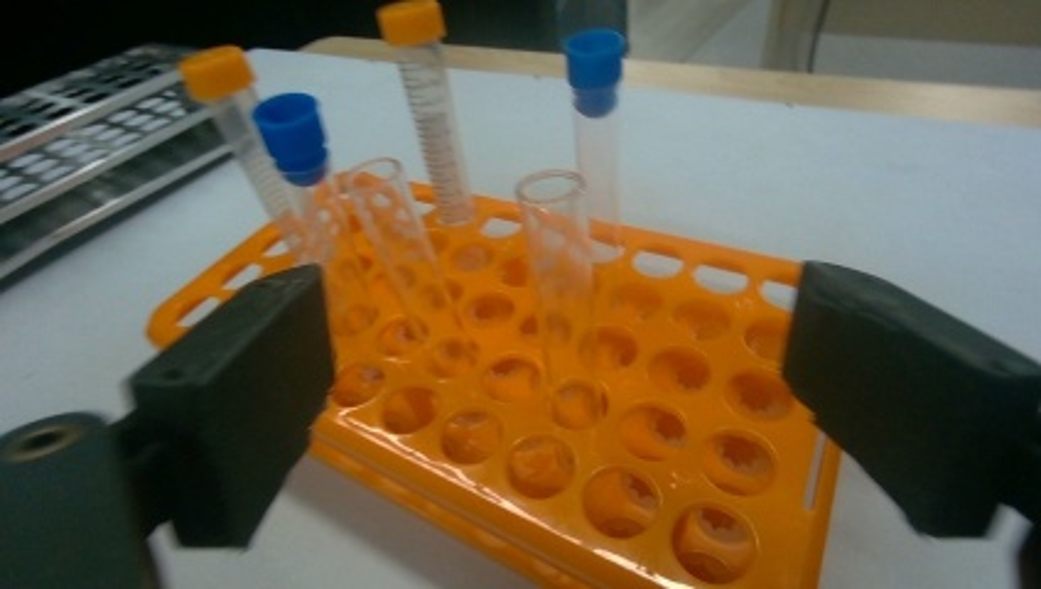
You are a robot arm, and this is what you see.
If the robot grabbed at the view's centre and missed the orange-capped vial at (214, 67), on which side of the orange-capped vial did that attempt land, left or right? Right
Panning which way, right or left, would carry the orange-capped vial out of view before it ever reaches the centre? Right
